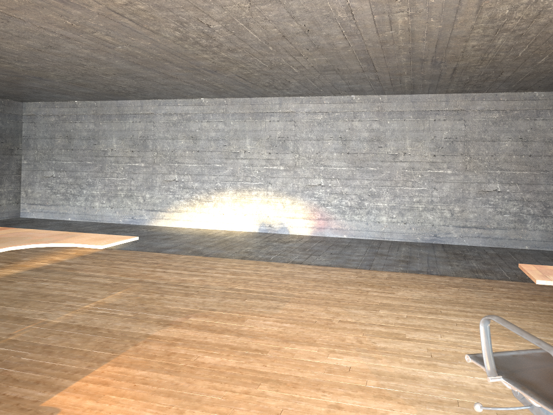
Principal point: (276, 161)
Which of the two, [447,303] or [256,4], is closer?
[256,4]

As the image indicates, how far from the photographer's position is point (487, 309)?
4151 mm

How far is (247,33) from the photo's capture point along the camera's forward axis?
15.5ft

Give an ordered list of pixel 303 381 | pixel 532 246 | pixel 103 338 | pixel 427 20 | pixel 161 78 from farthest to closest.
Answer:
pixel 532 246, pixel 161 78, pixel 427 20, pixel 103 338, pixel 303 381

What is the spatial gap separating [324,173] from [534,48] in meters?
4.42

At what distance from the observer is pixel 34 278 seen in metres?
4.92

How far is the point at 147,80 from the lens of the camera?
24.9 feet

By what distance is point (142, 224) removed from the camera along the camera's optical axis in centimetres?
988

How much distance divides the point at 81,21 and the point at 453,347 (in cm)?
415

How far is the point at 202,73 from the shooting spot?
685 centimetres

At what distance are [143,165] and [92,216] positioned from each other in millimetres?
1656

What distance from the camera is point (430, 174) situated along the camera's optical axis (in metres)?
8.31

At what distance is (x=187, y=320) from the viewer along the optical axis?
368cm

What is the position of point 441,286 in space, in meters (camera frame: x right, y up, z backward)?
(1.70, -1.29, -4.92)

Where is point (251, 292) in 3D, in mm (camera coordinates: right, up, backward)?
(-234, -1249, -4532)

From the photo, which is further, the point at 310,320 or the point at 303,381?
the point at 310,320

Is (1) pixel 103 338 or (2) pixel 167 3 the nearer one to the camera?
(1) pixel 103 338

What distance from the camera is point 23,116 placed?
35.3ft

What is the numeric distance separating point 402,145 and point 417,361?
5.82 m

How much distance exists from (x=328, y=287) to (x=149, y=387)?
8.22 feet

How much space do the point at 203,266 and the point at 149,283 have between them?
0.95 m

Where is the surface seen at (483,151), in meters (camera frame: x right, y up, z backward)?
(3.51, 0.16, -8.07)

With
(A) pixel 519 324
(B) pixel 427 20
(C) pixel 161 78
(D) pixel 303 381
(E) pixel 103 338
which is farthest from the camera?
(C) pixel 161 78
